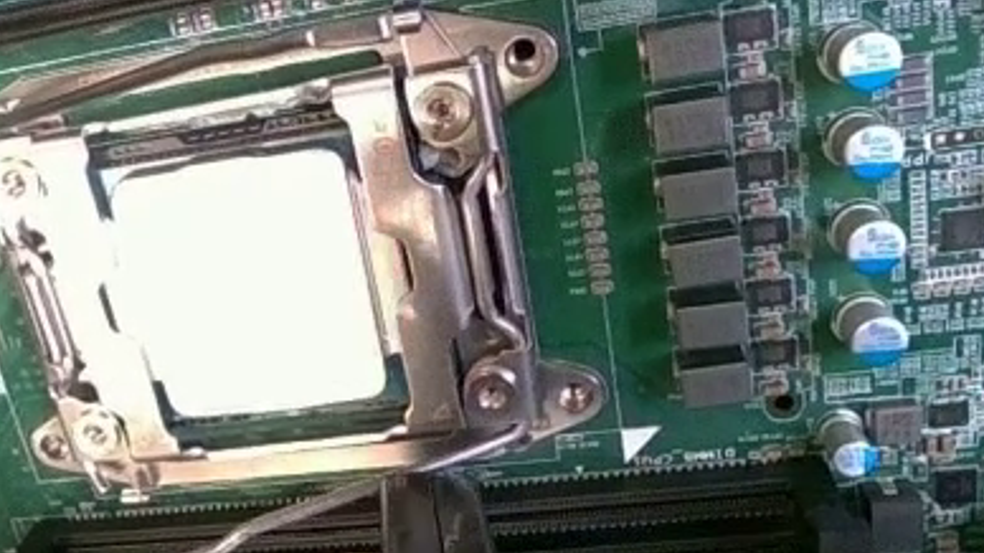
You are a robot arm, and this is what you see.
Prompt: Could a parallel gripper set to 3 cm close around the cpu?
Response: no

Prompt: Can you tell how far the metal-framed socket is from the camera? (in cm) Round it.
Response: 15 cm

